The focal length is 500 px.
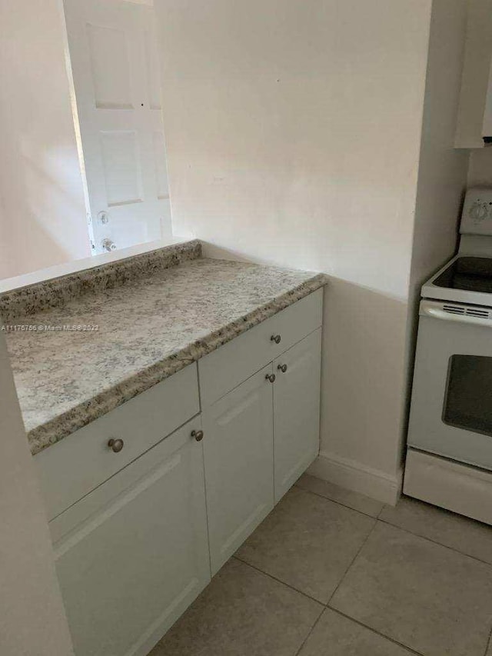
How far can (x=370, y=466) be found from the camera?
1.97 m

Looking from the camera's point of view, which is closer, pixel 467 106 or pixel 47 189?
pixel 467 106

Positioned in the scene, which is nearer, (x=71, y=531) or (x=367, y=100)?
(x=71, y=531)

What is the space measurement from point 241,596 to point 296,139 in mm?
1504

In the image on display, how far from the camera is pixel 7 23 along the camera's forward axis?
299 cm

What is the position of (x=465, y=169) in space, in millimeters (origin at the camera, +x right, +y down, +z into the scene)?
(888, -641, 2039)

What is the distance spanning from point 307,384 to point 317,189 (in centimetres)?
70

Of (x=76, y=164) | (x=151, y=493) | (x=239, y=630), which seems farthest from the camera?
(x=76, y=164)

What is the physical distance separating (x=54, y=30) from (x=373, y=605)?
3.15 meters

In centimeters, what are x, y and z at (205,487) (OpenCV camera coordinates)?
(-11, 43, 137)

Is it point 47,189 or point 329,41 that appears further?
point 47,189

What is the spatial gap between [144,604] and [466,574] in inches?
41.8

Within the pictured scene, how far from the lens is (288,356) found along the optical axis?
1685 millimetres

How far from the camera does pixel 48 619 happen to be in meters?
0.64

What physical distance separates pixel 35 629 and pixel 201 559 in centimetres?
84

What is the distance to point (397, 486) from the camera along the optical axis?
1.93 m

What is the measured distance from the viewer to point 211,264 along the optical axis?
1.96 m

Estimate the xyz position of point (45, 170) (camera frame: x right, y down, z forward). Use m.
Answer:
(-1.26, -0.99, 3.16)

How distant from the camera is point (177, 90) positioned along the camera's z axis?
1.88 metres

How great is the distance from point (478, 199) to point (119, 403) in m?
1.65

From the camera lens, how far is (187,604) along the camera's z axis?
138 cm

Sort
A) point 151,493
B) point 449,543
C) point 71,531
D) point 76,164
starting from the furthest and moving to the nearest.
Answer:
point 76,164 → point 449,543 → point 151,493 → point 71,531

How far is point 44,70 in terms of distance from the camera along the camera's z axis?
291cm
